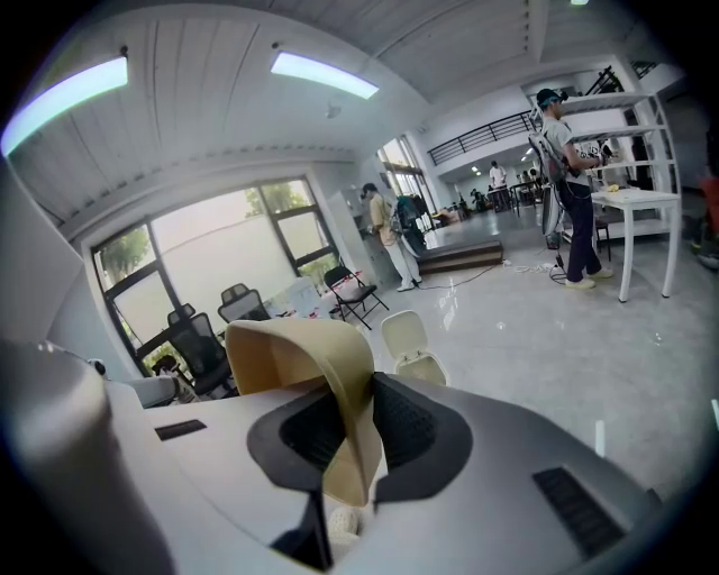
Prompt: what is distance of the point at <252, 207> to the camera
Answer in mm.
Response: Around 2098 mm.

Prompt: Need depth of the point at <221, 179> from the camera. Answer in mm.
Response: Around 1544 mm.

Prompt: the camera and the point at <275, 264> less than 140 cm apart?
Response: No.

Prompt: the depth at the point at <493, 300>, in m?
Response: Around 1.401 m.

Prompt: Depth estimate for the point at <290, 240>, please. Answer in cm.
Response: Around 251.9 cm.

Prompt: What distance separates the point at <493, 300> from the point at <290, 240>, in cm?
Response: Around 279.1 cm.

